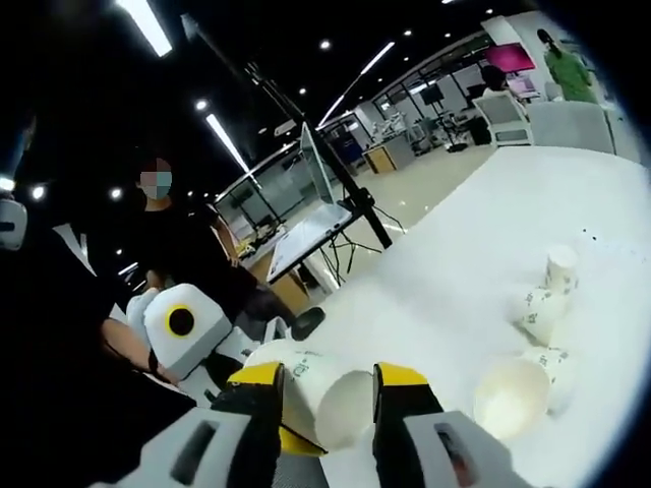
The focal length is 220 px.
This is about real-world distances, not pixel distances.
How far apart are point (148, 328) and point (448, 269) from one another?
18.73 inches

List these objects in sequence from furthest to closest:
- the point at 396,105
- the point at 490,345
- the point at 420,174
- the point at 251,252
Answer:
the point at 396,105
the point at 420,174
the point at 251,252
the point at 490,345

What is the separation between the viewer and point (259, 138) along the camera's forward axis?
13.802 ft

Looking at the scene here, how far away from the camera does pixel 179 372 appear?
0.131 meters

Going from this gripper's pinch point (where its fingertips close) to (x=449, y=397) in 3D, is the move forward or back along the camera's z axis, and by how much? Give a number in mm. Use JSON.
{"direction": "forward", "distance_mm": 75}

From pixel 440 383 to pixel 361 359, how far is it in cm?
15.3

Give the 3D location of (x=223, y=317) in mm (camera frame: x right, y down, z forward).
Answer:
(-93, 50, 172)

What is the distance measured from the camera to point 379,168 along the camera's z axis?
4325 mm

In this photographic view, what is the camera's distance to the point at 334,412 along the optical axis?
10.0 cm

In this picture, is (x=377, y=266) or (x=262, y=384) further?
(x=377, y=266)

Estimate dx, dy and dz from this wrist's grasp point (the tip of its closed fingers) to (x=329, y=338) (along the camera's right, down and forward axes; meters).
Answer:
(-0.007, 0.109, 0.313)

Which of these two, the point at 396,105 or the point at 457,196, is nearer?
the point at 457,196

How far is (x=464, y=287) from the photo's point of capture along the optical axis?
32.9cm

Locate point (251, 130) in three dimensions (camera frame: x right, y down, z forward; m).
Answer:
(-1.587, -2.780, 3.705)

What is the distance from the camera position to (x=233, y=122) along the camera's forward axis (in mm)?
3066

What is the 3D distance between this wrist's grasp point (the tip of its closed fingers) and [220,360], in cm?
11.9

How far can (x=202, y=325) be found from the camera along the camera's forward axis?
15.3 centimetres

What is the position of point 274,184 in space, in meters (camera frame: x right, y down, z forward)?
(-1.410, -2.073, 5.345)

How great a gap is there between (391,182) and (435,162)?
0.968 meters

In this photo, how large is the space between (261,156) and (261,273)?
460.6cm

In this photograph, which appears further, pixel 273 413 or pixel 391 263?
pixel 391 263

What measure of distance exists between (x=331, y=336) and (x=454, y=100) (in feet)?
17.496

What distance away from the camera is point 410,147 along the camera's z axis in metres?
3.930

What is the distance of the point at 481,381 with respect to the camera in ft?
0.618

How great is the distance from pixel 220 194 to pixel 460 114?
5.995 m

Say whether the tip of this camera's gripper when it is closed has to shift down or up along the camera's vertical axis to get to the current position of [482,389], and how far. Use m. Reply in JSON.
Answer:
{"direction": "down", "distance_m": 0.105}

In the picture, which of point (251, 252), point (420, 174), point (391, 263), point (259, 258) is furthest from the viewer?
point (420, 174)
